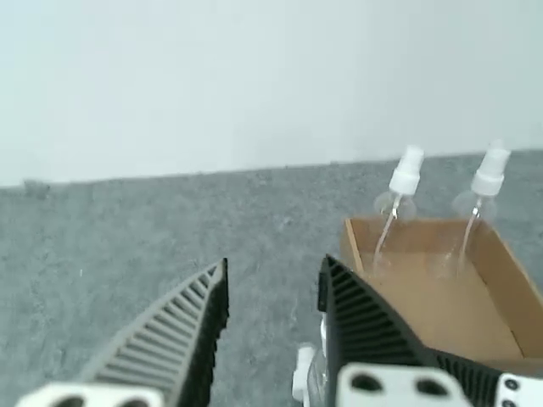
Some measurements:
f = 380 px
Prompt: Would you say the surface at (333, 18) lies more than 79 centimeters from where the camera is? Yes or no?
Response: No

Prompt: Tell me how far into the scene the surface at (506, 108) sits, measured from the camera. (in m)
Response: It's roughly 0.622 meters from the lens.

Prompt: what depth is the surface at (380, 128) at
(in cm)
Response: Around 62.3 centimeters.

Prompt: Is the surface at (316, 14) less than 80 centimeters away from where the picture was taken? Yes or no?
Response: Yes

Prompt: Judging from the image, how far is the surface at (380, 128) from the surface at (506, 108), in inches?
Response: About 8.1 inches.

